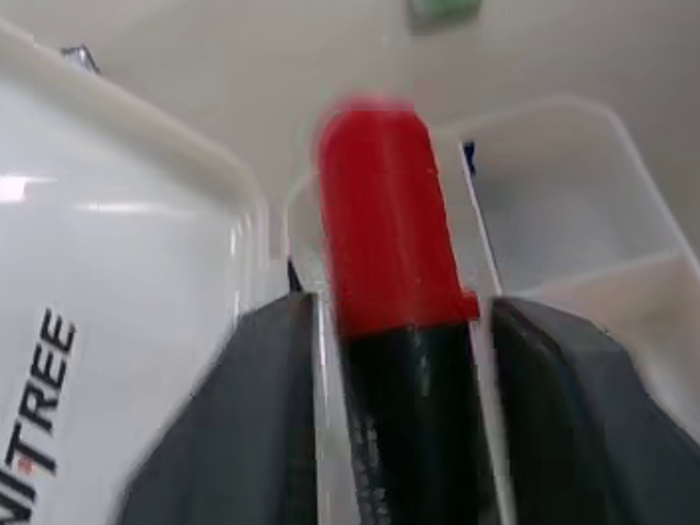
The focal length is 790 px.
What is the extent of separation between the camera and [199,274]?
0.18 metres

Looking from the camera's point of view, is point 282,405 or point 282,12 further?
point 282,12

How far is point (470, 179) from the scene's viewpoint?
0.20 m

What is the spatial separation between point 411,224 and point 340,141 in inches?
0.68

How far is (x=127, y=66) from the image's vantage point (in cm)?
32.3

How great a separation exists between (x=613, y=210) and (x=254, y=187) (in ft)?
0.30

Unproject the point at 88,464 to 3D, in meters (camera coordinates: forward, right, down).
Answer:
(0.132, -0.045, 0.035)

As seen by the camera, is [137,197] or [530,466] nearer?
[530,466]

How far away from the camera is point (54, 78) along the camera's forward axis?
0.18m

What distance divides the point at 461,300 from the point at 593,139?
11.6 centimetres

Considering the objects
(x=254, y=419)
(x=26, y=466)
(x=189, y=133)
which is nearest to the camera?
(x=254, y=419)

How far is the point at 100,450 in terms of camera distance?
13.6cm

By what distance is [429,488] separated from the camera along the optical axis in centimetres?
8.8

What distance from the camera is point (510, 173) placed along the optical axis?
207 millimetres

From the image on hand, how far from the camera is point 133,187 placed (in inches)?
7.23

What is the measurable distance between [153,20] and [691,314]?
0.27 meters

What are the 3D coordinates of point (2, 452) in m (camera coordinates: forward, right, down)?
(0.123, -0.055, 0.030)

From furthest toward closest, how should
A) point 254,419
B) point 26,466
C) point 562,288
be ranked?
point 562,288, point 26,466, point 254,419

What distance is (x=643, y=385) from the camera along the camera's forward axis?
7.3cm

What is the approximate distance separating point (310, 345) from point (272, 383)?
1.2 cm

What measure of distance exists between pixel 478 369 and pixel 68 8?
1.170 ft

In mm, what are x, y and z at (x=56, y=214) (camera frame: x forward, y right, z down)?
(161, -61, -10)

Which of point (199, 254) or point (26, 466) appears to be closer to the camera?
point (26, 466)
